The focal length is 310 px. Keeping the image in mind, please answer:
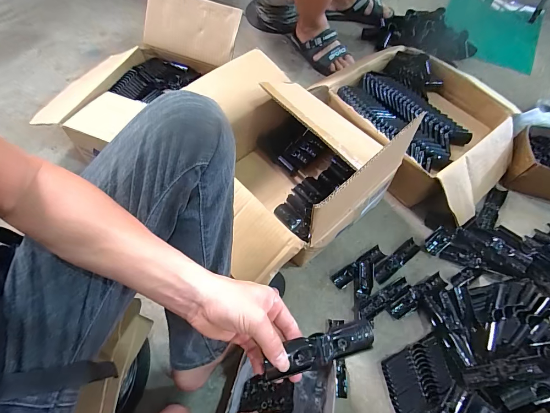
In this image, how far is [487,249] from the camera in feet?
2.097

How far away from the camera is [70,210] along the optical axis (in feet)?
1.034

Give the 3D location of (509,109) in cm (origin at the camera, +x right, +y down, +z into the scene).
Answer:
(52.1, -21.6, 68.0)

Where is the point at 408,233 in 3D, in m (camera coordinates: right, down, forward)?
(0.297, 0.061, 0.680)

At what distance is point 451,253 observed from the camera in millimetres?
664

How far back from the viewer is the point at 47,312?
1.134 ft

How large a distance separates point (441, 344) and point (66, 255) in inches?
23.55

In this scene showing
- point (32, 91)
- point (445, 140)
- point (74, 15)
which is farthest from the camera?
point (74, 15)

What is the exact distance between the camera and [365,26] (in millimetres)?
1047

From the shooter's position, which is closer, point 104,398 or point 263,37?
point 104,398

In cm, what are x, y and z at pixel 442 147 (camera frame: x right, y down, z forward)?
(37.1, -13.0, 67.6)

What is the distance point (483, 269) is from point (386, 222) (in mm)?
216

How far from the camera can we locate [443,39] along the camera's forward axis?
37.04 inches

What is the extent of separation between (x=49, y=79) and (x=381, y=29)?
3.513 feet

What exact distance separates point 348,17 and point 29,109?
1.046 metres

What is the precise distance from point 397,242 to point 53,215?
0.615 metres

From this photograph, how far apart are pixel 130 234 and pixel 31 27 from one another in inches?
53.45

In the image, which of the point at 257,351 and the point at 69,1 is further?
the point at 69,1

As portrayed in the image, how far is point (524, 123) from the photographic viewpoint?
2.408 ft

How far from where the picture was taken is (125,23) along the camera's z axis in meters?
1.118

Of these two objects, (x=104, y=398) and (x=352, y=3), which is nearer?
(x=104, y=398)

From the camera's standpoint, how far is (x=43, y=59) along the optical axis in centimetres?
101.4

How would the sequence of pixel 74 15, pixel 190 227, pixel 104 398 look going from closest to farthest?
1. pixel 190 227
2. pixel 104 398
3. pixel 74 15
